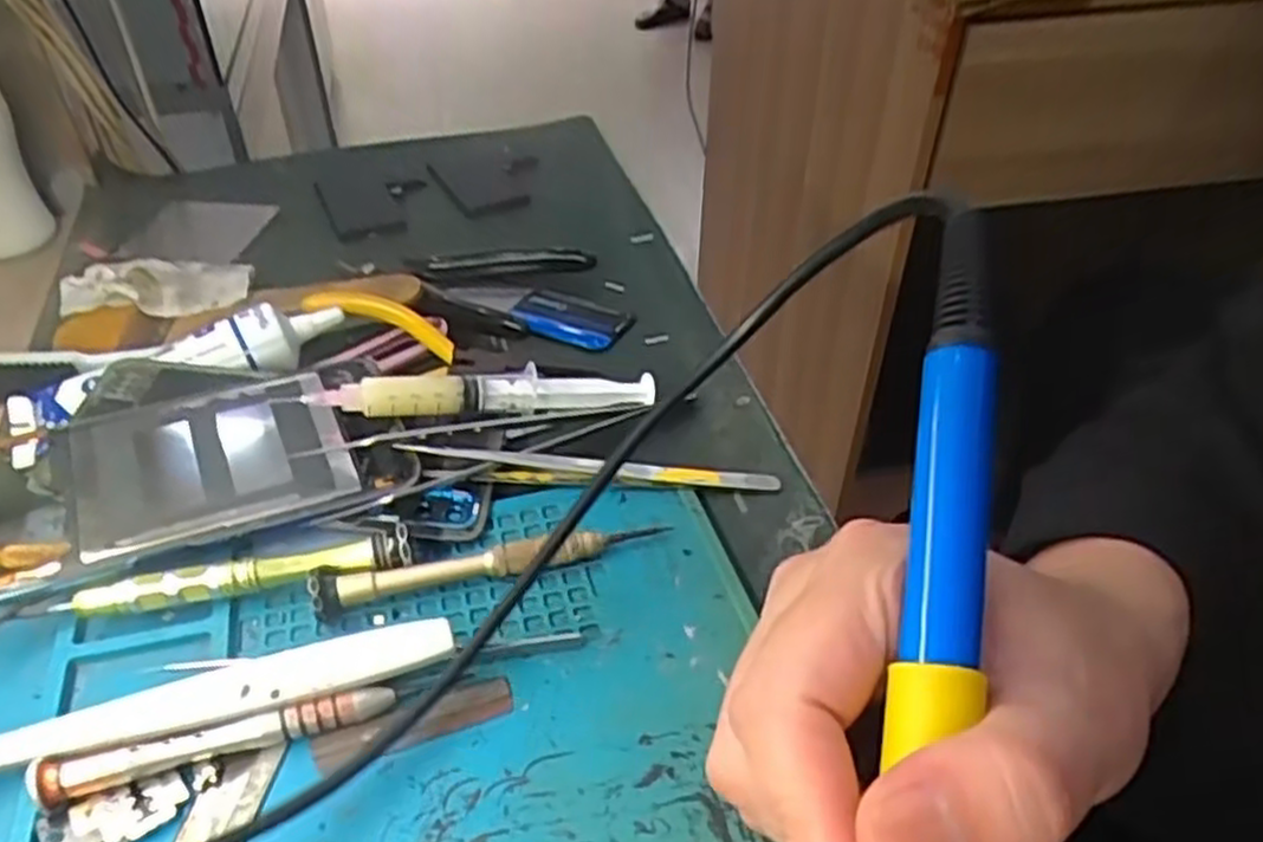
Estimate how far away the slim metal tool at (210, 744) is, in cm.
24.2
